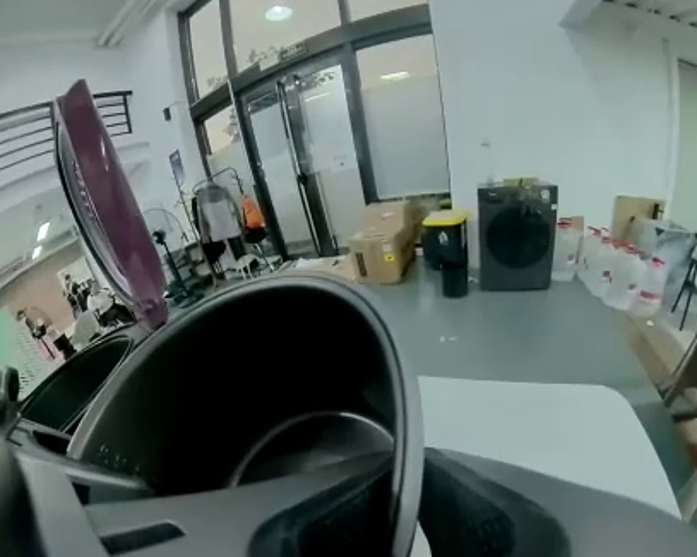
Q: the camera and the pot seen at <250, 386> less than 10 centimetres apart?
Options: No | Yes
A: No
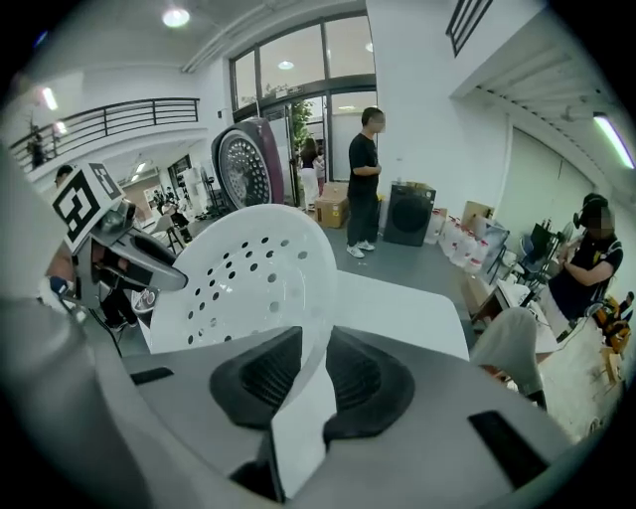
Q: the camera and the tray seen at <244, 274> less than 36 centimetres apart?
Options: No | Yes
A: Yes
